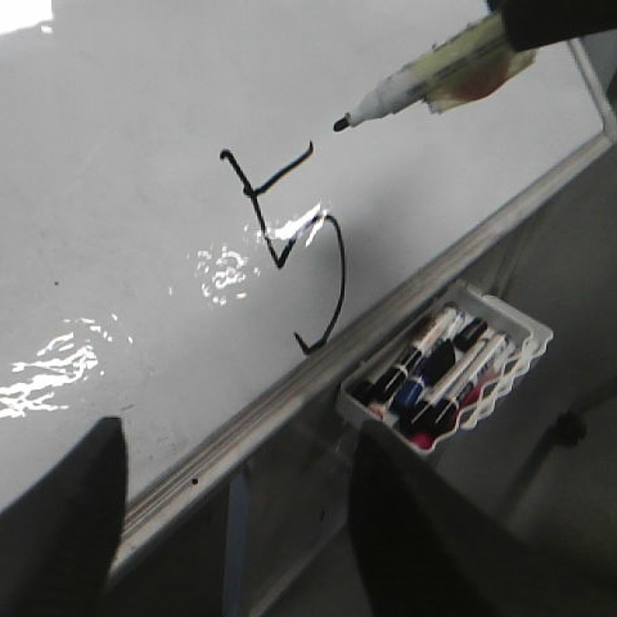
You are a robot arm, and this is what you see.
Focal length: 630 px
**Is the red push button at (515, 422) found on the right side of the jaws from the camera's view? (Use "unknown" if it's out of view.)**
unknown

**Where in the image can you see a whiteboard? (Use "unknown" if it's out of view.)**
(23, 193)

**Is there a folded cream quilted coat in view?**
No

